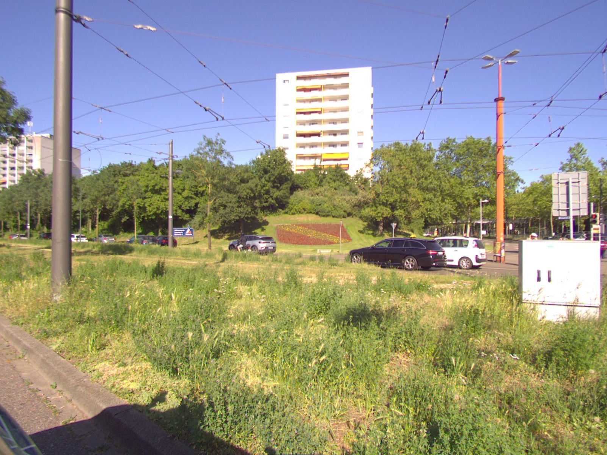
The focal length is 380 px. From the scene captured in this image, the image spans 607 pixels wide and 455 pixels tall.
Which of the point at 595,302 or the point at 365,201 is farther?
the point at 365,201

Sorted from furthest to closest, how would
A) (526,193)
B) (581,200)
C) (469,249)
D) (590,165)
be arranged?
(526,193), (590,165), (581,200), (469,249)

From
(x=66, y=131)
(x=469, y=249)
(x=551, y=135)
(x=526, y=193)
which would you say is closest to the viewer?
(x=66, y=131)

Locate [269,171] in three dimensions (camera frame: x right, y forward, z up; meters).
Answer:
(-4.66, 52.20, 7.48)

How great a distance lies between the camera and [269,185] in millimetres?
52470

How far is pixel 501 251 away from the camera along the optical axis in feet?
61.9

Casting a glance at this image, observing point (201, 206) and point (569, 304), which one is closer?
point (569, 304)

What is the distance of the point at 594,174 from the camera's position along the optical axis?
53185mm

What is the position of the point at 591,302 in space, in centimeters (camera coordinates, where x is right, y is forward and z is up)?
(479, 638, -121)

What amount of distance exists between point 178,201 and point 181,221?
15.2 ft

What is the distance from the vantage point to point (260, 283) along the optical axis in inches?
416

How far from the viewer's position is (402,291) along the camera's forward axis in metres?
8.70

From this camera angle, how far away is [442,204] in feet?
229

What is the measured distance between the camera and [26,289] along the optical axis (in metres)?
7.49

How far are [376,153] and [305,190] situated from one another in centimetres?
1549

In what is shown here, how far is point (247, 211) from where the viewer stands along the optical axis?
43.7 meters

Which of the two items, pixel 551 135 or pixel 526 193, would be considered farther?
pixel 526 193

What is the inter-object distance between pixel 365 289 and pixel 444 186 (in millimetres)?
68094

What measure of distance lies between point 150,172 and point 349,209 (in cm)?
2905

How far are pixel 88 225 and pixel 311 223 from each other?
1829 inches

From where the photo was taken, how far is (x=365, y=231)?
49330 mm

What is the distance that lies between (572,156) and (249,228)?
4740 cm

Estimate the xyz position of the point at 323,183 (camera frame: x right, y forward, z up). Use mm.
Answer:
(3282, 62228, 6997)
